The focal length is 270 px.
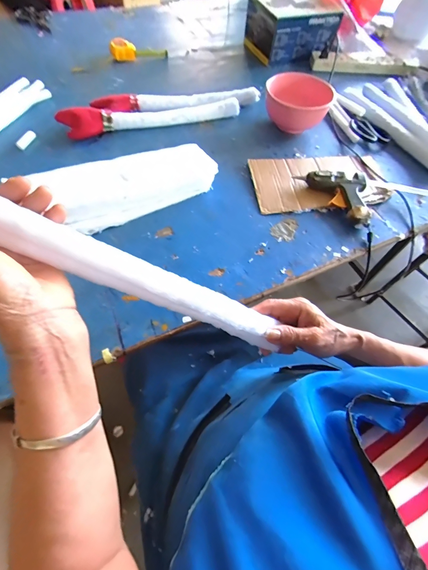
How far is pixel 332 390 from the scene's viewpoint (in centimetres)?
22.9

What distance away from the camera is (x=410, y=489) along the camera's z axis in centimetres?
15.3

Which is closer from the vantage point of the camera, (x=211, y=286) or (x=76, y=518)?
(x=76, y=518)

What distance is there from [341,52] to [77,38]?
77.8cm

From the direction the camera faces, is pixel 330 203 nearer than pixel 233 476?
No

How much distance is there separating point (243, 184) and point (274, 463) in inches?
19.18

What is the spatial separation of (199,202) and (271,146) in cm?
23.2

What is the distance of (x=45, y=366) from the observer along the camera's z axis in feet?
0.627

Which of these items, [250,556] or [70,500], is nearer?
[250,556]

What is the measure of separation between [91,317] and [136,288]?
0.582 ft

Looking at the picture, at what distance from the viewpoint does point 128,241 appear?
0.459 m

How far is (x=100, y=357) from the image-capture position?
36.0 cm

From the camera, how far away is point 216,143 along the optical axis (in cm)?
61.7

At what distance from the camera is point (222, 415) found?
0.314 metres

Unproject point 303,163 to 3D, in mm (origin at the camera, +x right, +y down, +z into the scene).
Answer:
(189, -257, 579)

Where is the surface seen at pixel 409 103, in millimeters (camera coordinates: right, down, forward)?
(482, -448, 678)

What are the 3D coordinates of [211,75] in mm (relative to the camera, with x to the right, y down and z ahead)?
(-7, -591, 777)

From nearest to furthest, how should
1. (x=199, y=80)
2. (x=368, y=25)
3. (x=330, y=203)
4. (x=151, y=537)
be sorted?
(x=151, y=537) < (x=330, y=203) < (x=199, y=80) < (x=368, y=25)

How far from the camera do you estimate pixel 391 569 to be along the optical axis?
119mm

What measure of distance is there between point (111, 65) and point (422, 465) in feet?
3.341

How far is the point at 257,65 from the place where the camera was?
795 millimetres

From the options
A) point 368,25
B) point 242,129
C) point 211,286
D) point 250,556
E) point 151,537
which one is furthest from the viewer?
point 368,25

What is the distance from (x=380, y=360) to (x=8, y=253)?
401mm
